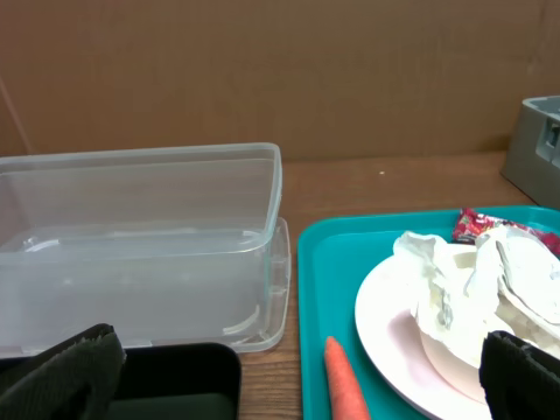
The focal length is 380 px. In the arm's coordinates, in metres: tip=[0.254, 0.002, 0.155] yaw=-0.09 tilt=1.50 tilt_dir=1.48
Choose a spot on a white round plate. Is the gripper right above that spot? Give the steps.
White round plate: pixel (385, 322)
Spot straight below the gripper: below the picture
Error right in the picture ≈ 0.061 m
Error up in the picture ≈ 0.151 m
Picture right, in the arm's axes = (cos(yaw), sin(yaw)) = (cos(-0.09), sin(-0.09)) = (0.996, -0.090)
Picture up, in the arm's axes = (-sin(yaw), cos(yaw)) = (0.090, 0.996)
Move = error right · picture right + error up · picture up = 0.061 · (0.996, -0.090) + 0.151 · (0.090, 0.996) = (0.074, 0.145) m
Target = tip + move = (0.254, 0.002) + (0.074, 0.145) = (0.328, 0.147) m
Length of the move = √(0.074² + 0.145²) = 0.163 m
Lined up (within 0.02 m)? 0.163 ≥ 0.02, so no
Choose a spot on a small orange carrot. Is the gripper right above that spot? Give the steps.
Small orange carrot: pixel (345, 396)
Spot straight below the gripper: below the picture
Error right in the picture ≈ 0.022 m
Error up in the picture ≈ 0.080 m
Picture right, in the arm's axes = (cos(yaw), sin(yaw)) = (cos(-0.09), sin(-0.09)) = (0.996, -0.090)
Picture up, in the arm's axes = (-sin(yaw), cos(yaw)) = (0.090, 0.996)
Move = error right · picture right + error up · picture up = 0.022 · (0.996, -0.090) + 0.080 · (0.090, 0.996) = (0.029, 0.078) m
Target = tip + move = (0.254, 0.002) + (0.029, 0.078) = (0.283, 0.080) m
Length of the move = √(0.029² + 0.078²) = 0.083 m
Lined up (within 0.02 m)? 0.083 ≥ 0.02, so no
